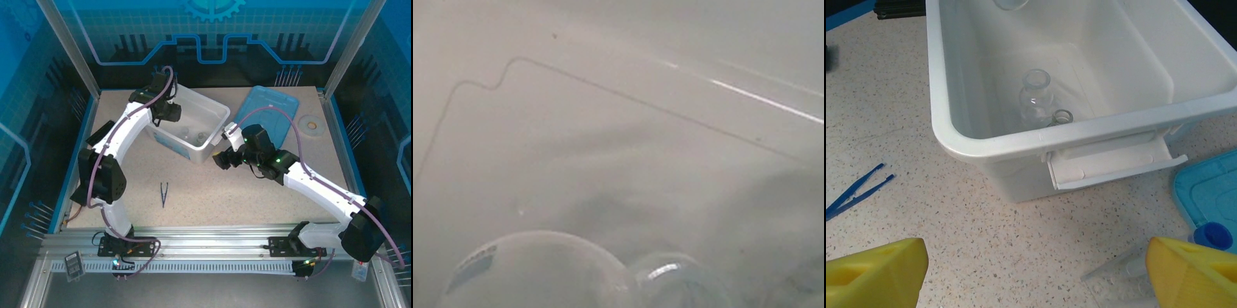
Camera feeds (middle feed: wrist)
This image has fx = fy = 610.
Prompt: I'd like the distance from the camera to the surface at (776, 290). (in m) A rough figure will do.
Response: 0.28 m.

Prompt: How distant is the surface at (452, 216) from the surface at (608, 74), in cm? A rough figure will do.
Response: 10 cm.

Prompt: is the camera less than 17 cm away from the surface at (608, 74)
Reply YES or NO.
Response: NO.

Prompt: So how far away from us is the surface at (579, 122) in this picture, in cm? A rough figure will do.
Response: 29 cm.

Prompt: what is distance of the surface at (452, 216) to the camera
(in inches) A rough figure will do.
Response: 11 in.

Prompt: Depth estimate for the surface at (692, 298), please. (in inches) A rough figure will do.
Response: 8 in.

